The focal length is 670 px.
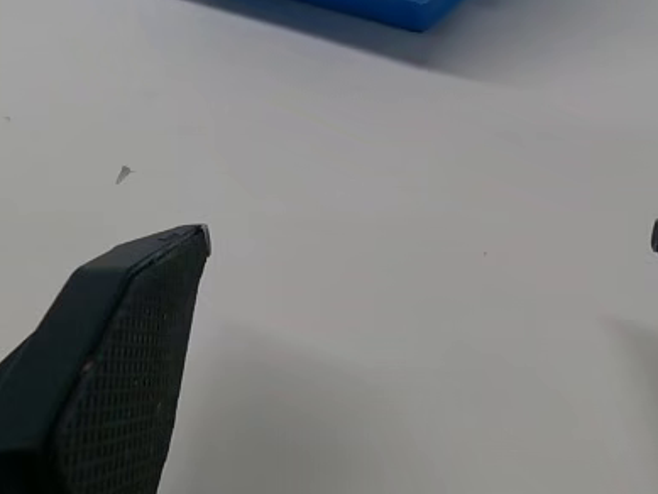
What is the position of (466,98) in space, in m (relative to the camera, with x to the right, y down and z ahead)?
(0.040, -0.043, 0.191)

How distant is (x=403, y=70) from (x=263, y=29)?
0.177 ft

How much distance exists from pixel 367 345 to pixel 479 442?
0.086 ft

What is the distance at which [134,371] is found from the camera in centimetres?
7.6

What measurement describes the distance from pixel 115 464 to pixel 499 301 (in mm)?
85

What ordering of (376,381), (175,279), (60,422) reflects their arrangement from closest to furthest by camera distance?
(60,422), (175,279), (376,381)

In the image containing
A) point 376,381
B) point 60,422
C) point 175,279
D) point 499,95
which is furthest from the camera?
point 499,95

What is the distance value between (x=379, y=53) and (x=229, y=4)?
0.064 metres

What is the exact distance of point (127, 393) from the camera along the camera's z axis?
0.074 meters

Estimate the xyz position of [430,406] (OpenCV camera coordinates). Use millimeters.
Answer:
(18, 28, 119)

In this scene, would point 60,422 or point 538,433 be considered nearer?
point 60,422

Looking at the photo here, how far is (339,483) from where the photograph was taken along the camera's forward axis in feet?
0.347

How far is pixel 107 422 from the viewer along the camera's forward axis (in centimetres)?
6.9

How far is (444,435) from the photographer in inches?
4.54

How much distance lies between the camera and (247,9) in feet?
0.770

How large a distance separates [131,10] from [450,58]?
4.58 inches

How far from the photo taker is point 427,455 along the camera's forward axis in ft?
0.370

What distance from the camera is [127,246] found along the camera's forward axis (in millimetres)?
91

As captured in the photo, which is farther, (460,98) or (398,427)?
(460,98)

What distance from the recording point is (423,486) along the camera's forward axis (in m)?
0.109

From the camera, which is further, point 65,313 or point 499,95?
point 499,95

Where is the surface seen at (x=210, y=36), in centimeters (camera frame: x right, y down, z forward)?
(-4.0, -7.1, 22.3)
